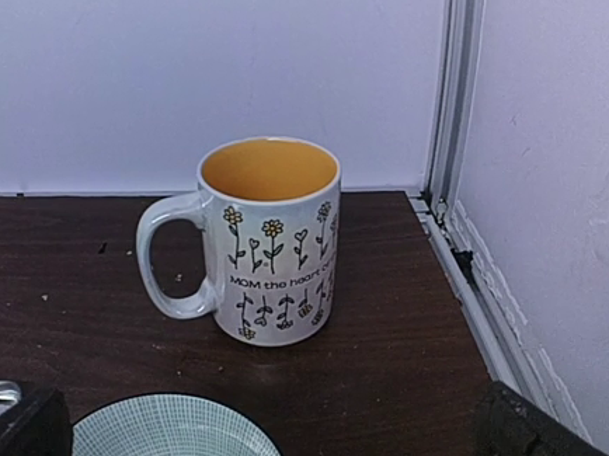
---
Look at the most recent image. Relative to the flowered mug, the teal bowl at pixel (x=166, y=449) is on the left in the image.
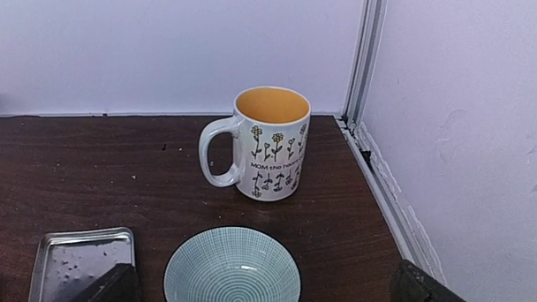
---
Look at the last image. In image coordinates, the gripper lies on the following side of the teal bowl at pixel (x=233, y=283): right.
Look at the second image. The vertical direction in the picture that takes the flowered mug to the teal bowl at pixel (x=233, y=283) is down.
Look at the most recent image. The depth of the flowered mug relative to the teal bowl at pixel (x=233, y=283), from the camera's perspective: farther.
